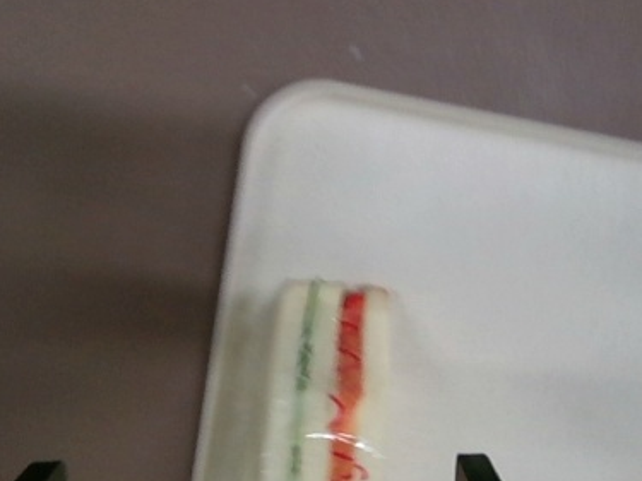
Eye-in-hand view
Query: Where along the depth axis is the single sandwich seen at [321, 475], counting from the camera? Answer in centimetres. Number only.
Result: 25.9
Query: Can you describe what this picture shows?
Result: A wrapped sandwich with green and red-orange filling sits on a white tray on a brownish surface, with two dark gripper tips at the bottom edge.
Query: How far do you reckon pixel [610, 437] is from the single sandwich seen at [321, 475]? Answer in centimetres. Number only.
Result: 17.2
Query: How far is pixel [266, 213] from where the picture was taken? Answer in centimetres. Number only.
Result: 30.7
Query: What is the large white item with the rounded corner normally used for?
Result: Holding or carrying things
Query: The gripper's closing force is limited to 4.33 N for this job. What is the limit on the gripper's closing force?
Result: The closing force is limited to 4.33 N.
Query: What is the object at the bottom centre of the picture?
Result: A wrapped sandwich
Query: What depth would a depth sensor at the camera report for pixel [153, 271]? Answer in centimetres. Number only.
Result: 31.1
